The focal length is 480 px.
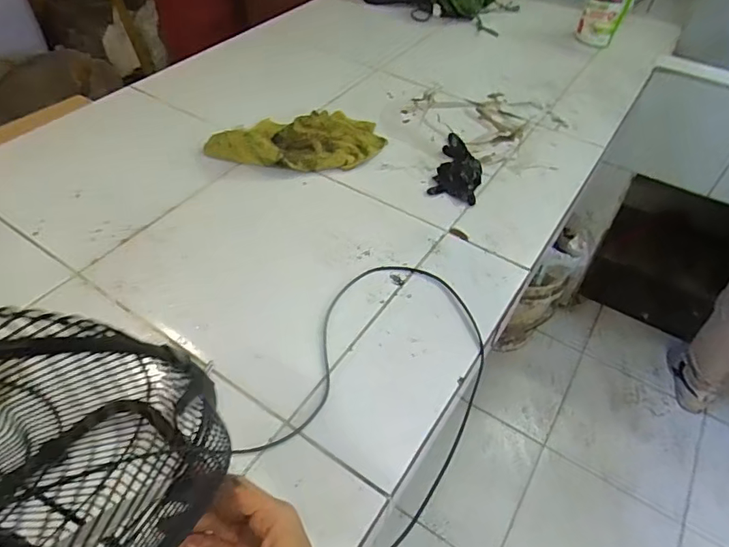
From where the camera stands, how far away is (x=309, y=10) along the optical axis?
142.4 centimetres

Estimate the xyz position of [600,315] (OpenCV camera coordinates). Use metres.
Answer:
(0.979, 0.174, 2.009)

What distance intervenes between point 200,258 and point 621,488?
1439mm

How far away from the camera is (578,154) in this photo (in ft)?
3.168

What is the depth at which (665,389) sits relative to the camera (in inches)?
69.07

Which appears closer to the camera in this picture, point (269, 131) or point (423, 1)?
point (269, 131)

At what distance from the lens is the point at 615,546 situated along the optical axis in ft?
4.508

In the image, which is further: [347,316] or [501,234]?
[501,234]

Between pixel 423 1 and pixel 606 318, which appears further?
pixel 606 318

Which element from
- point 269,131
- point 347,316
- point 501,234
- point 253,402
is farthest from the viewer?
point 269,131

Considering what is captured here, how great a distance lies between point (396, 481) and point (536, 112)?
0.890 metres

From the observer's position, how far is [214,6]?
1827 mm

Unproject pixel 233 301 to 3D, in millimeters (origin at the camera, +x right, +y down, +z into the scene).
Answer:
(-189, 40, 699)

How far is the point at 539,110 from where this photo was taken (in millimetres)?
1098

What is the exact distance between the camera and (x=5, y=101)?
190.6cm

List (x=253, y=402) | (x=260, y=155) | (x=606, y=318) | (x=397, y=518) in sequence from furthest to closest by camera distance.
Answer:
(x=606, y=318) → (x=260, y=155) → (x=253, y=402) → (x=397, y=518)

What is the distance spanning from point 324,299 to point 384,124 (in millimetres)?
498

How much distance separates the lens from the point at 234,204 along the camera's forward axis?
0.817 m

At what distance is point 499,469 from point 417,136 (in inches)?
41.13

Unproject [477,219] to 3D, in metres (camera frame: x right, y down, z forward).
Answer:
(0.190, -0.092, 0.819)

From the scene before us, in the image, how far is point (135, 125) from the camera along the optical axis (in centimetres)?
103.3

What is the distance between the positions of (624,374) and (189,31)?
2.123 metres

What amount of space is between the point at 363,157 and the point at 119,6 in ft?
7.090
